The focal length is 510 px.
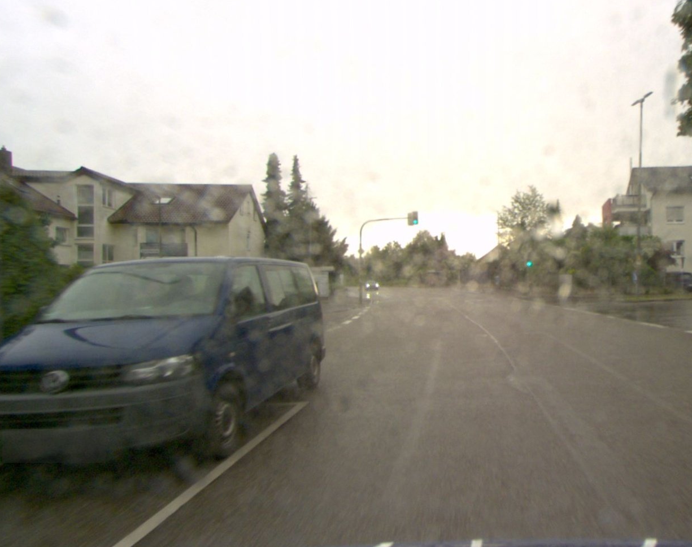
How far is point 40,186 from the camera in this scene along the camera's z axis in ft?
134

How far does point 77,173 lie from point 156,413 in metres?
40.0

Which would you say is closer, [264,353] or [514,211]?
[264,353]

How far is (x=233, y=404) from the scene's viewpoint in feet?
17.8

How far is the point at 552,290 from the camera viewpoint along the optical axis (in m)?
37.7

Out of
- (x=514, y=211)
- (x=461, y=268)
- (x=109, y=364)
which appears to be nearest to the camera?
(x=109, y=364)

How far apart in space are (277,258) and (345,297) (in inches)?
332

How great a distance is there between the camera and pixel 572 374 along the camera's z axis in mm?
7836

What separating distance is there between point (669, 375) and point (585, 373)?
133cm

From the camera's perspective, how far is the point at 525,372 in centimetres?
838

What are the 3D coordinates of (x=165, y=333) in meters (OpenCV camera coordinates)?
(-1.51, 0.54, 5.15)

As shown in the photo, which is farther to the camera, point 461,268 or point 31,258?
point 461,268

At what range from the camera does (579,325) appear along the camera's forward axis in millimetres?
15060

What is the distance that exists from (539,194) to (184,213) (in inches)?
1268

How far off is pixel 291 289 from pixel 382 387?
6.98 ft

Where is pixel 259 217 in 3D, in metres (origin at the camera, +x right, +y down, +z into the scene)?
(-6.88, -4.82, 48.68)

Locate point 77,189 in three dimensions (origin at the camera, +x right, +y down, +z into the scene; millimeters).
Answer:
(-17198, -5664, 40905)

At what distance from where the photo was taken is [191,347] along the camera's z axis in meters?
4.92

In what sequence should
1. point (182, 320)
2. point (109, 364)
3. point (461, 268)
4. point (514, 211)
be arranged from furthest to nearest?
point (461, 268), point (514, 211), point (182, 320), point (109, 364)

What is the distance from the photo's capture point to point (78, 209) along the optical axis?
1605 inches

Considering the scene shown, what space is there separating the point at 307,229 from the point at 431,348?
3702 cm

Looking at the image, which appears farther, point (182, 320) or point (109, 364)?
point (182, 320)

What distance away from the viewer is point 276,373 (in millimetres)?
6418
